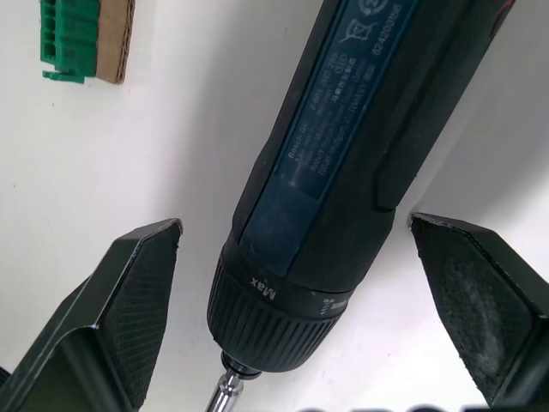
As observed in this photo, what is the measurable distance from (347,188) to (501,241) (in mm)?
34

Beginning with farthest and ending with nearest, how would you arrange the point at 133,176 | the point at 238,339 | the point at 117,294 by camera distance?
the point at 133,176
the point at 238,339
the point at 117,294

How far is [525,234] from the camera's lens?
98 millimetres

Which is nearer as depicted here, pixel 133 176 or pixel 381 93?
pixel 381 93

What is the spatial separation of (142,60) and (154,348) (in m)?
0.101

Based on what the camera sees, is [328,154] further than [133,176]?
No

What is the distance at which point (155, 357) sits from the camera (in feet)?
0.276

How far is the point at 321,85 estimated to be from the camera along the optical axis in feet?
0.234

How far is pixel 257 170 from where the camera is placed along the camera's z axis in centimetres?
8.9

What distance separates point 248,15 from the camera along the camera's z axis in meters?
0.105

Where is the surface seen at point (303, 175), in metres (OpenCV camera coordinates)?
(0.006, -0.006, 0.076)

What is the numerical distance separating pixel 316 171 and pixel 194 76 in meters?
0.070

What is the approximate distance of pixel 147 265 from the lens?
79mm

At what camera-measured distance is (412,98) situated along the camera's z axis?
7.0 cm

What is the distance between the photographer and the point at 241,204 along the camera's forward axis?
0.095m

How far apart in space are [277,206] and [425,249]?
4.6 cm

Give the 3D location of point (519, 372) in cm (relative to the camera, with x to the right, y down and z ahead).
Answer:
(4.5, 3.1, 6.1)

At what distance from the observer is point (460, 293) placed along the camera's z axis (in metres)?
0.078

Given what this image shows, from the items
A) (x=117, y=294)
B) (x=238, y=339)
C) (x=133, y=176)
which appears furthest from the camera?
(x=133, y=176)

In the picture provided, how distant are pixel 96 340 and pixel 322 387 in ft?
0.327

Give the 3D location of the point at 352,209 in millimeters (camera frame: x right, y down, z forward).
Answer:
(18, 1, 78)

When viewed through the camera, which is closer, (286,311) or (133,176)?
(286,311)

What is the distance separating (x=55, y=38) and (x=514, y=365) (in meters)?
0.156
